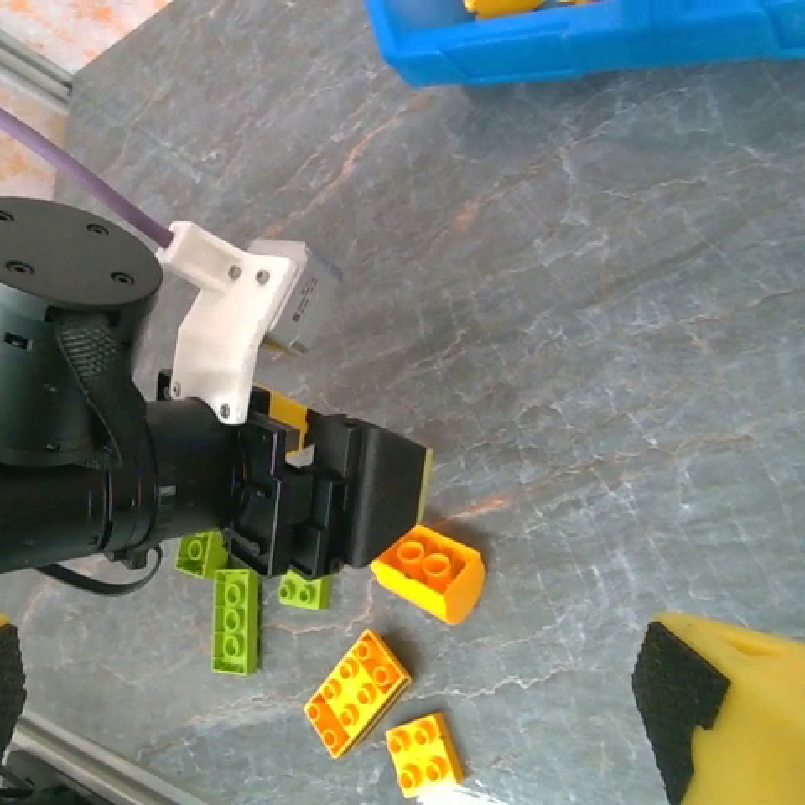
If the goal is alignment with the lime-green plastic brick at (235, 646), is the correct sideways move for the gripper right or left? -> Left.
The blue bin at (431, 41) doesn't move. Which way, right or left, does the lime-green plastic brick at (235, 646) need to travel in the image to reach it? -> Right.
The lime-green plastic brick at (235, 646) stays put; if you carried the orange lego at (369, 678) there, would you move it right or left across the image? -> Left.
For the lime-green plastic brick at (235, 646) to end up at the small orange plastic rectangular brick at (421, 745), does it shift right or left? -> Right.
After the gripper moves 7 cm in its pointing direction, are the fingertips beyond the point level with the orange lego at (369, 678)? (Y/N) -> N.
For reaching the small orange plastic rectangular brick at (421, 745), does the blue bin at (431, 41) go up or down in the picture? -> Down.
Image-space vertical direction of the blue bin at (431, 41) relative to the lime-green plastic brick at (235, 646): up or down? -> Up.
